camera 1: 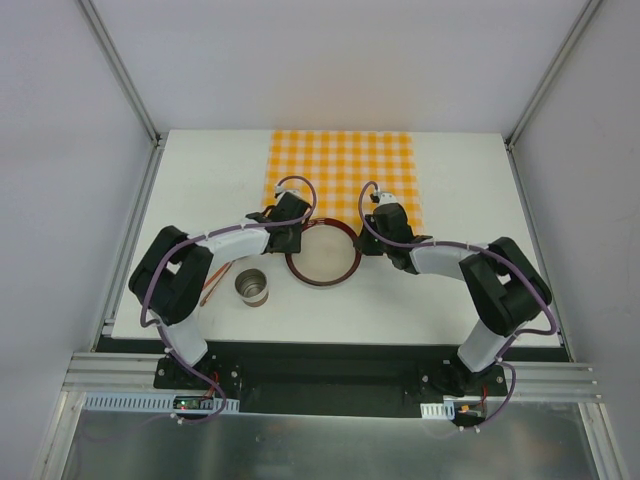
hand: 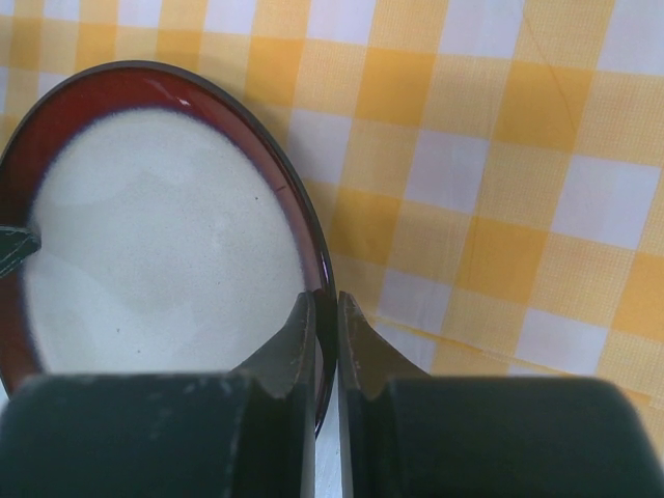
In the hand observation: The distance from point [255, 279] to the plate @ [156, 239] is 5.7 centimetres.
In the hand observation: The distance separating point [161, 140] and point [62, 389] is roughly 16.9 centimetres.
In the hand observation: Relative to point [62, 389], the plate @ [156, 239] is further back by 15.7 centimetres.
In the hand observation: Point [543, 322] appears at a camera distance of 13.6 centimetres.
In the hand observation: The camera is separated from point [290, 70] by 16.1 centimetres.
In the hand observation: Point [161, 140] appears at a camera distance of 18.2 centimetres.
